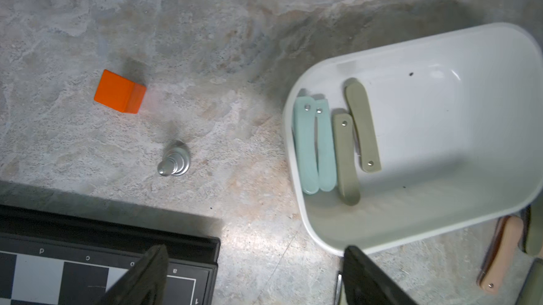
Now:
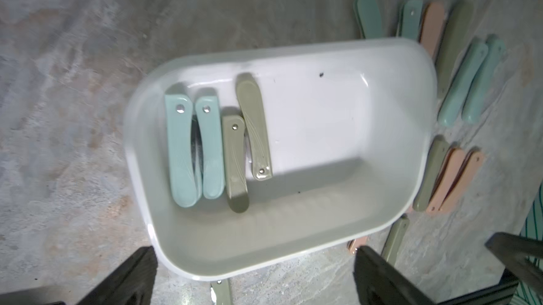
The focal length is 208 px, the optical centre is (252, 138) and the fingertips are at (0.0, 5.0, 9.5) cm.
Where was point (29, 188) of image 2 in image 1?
[239, 128]
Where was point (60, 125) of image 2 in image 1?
[276, 86]
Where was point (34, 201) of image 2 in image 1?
[238, 139]
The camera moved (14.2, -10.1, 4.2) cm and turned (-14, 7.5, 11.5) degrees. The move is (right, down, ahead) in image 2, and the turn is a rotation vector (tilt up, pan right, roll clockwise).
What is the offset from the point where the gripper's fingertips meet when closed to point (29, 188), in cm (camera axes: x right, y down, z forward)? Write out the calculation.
In image 1: (239, 128)
Lens distortion: small
Without the rotation = (239, 128) rotated by (14, -7.5, -11.5) degrees = (203, 81)
Disparity in x = 203 − 29 = 174 px
Pixels from centre = 203 − 252 = -49 px
Depth = (focal length × move right − pixels from centre × move ahead) ÷ disparity = (208 × 14.2 − (-49) × 4.2) ÷ 174 = (2953.6 − (-205.8)) ÷ 174 = 3159.4 ÷ 174 = 18.2 cm
Right of the camera ≈ -19.6 cm
Down from the camera ≈ 4.1 cm
Offset = (right, down, depth) − fingertips = (-19.6, 4.1, 18.2) − (0.0, 5.0, 9.5) = (-19.6, -0.9, 8.7) cm
Between the fingers? no
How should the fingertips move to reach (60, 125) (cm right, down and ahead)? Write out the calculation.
In image 1: (276, 86)
Lens distortion: small
Without the rotation = (276, 86) rotated by (14, -7.5, -11.5) degrees = (232, 26)
Disparity in x = 232 − 60 = 172 px
Pixels from centre = 232 − 252 = -20 px
Depth = (focal length × move right − pixels from centre × move ahead) ÷ disparity = (208 × 14.2 − (-20) × 4.2) ÷ 172 = (2953.6 − (-84)) ÷ 172 = 3037.6 ÷ 172 = 17.7 cm
Right of the camera = (x − centre x) × depth ÷ focal length = (60 − 252) × 17.7 ÷ 208 = -16.3 cm
Down from the camera = (y − centre y) × depth ÷ focal length = (125 − 138) × 17.7 ÷ 208 = -1.1 cm
Offset = (right, down, depth) − fingertips = (-16.3, -1.1, 17.7) − (0.0, 5.0, 9.5) = (-16.3, -6.1, 8.2) cm
Between the fingers? no
